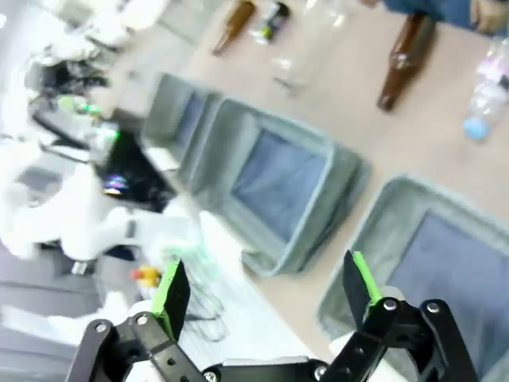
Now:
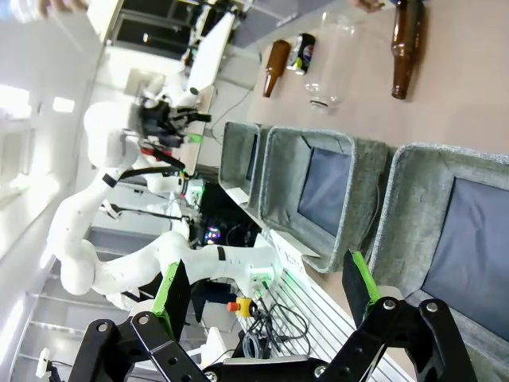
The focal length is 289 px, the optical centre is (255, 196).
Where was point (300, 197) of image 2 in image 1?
[237, 178]
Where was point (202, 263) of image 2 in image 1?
[112, 226]
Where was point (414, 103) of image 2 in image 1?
[400, 120]
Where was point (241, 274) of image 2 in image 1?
[150, 242]
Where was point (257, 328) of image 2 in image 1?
hidden
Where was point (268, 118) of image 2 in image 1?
[212, 80]
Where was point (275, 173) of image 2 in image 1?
[216, 148]
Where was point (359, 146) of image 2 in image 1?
[336, 152]
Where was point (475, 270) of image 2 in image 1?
hidden
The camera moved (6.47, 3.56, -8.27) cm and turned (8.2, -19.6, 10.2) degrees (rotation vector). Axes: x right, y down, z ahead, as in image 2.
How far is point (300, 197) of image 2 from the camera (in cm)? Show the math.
Match in image 1: (237, 178)
Lens distortion: small
Without the rotation = (237, 178) rotated by (-8.2, 19.6, -10.2) degrees = (338, 214)
Disparity in x = 338 - 300 = 38 px
Pixels from centre = 338 - 255 = 83 px
Depth = (focal length × move right - pixels from centre × move ahead) / disparity = (289 × 6.47 - 83 × (-8.27)) / 38 = (1869.83 - (-686.41)) / 38 = 2556.24 / 38 = 67.3 cm
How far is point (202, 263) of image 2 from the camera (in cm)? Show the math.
Match in image 1: (112, 226)
Lens distortion: too large to triangulate
Depth by eye ≈ 92.1 cm
